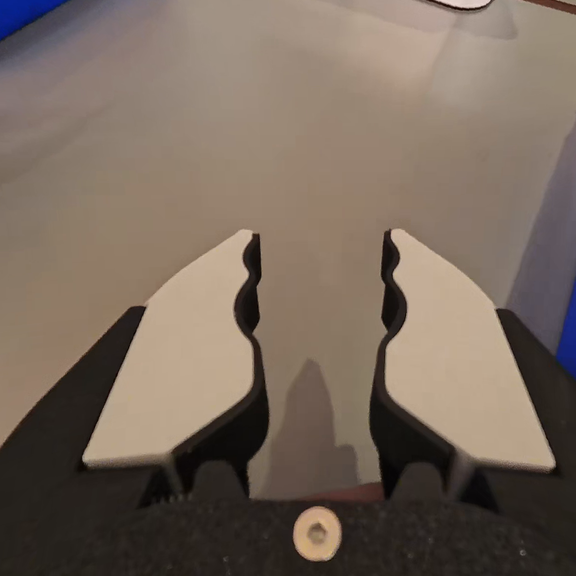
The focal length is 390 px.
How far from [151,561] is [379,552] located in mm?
27

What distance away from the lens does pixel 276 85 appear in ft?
1.034

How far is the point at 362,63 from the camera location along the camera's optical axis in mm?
325

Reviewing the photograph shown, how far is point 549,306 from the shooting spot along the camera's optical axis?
211mm

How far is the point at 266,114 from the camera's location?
0.298 metres

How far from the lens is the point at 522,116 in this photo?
0.936 feet

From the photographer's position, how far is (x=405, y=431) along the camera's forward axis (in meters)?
0.069

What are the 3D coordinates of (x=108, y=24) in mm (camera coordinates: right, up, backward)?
(-165, 248, -366)

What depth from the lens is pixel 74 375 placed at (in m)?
0.080

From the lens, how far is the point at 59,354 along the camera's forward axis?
21.6 centimetres

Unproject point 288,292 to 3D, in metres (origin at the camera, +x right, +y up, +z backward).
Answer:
(0.001, -0.002, -0.226)

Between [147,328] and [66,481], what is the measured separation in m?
0.033

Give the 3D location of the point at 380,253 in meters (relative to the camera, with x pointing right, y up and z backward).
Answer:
(0.057, 0.022, -0.234)

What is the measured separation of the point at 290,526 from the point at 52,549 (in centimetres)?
3.1

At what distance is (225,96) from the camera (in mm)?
310
